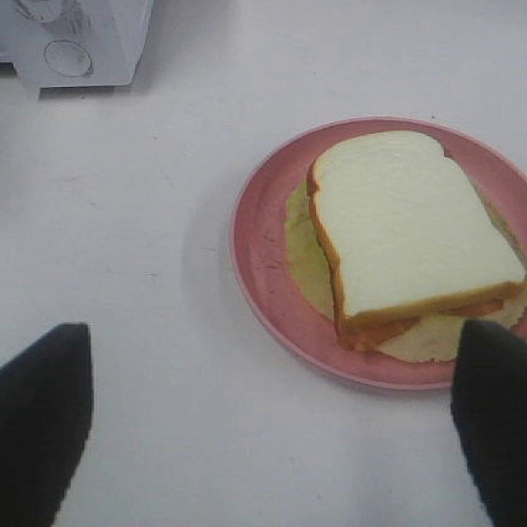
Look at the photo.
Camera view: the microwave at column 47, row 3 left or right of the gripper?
The microwave at column 47, row 3? left.
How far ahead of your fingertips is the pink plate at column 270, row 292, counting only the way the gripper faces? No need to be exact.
25 centimetres in the pointing direction.
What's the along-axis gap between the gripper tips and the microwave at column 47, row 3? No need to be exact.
That'd be 36 centimetres.
